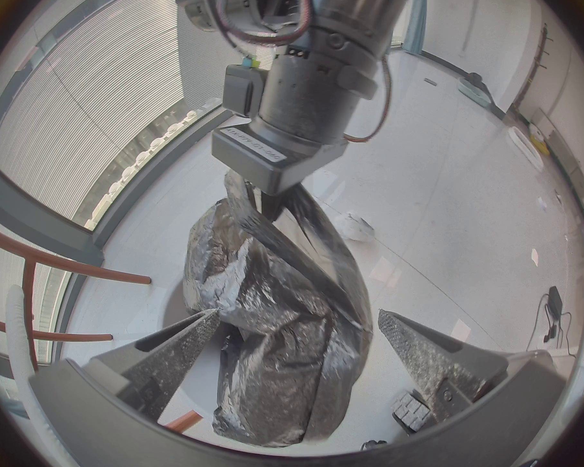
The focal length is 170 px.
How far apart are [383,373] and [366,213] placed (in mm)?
431

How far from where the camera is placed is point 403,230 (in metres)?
0.430

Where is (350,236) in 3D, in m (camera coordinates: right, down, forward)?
(0.145, 0.008, 0.401)

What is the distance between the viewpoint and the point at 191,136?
0.635 m

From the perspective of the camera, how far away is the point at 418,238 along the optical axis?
1.364 ft

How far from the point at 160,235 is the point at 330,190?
60.7 cm

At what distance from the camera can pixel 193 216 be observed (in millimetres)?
521

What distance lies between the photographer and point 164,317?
17.9 cm

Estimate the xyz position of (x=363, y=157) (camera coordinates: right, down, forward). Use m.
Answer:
(0.255, -0.271, 0.540)

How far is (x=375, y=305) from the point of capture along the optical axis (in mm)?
372

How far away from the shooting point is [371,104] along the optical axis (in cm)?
67.1

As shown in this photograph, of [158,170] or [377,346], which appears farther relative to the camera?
[158,170]

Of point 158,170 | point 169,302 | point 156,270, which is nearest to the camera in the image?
point 169,302

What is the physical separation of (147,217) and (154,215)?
0.040 meters

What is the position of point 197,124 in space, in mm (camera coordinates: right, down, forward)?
(-457, -531, 660)

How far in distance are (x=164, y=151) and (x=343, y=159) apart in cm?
78.7

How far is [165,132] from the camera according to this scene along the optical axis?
603 millimetres

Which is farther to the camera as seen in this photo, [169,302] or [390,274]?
[390,274]

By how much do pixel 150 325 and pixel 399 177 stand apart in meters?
0.956

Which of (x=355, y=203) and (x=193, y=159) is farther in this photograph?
(x=193, y=159)

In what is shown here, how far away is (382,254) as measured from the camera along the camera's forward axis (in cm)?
41.3

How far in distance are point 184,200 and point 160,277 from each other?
0.938ft

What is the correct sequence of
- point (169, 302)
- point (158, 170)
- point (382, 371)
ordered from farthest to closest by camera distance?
point (158, 170), point (382, 371), point (169, 302)
